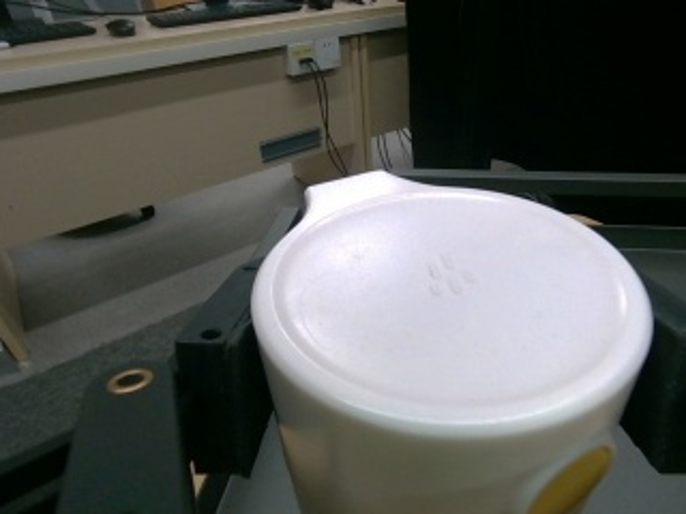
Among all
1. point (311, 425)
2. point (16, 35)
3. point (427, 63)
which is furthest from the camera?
point (427, 63)

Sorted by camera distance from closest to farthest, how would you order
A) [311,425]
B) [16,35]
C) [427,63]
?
[311,425]
[16,35]
[427,63]

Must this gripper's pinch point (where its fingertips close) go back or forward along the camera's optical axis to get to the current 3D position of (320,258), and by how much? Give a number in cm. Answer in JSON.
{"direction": "back", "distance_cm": 3.4}

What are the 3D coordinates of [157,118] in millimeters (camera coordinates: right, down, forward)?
(-480, -360, 1250)

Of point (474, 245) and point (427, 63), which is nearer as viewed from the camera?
point (474, 245)

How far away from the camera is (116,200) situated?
4.267 ft

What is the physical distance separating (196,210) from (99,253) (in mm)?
415

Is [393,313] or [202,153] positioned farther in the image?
[202,153]

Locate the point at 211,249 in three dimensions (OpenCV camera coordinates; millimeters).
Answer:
(-490, -28, 1790)

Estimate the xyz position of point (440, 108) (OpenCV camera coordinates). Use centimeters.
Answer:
(30.6, -46.5, 143.5)

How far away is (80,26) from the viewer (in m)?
1.23

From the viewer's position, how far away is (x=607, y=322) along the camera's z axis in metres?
0.06

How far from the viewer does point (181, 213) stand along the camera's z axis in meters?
2.05

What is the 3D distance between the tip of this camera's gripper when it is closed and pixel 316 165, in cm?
195.6

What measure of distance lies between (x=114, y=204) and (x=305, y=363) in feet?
4.57

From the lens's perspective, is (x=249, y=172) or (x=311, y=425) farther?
(x=249, y=172)

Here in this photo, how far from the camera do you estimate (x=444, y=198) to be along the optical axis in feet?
0.30

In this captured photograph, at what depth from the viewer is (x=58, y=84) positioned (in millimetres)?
1094

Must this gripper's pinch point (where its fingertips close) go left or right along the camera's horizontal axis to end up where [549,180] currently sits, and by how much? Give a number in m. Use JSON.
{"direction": "right", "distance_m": 0.117}

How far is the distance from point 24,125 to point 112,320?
2.025ft

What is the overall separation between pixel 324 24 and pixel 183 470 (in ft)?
4.82

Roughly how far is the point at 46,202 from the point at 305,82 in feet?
2.50

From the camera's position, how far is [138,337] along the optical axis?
1.40 metres

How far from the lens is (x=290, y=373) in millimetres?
62

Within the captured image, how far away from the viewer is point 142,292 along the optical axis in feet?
5.20

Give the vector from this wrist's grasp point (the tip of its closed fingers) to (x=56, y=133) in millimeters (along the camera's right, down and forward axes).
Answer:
(-689, -298, 1033)

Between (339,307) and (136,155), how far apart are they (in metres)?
1.34
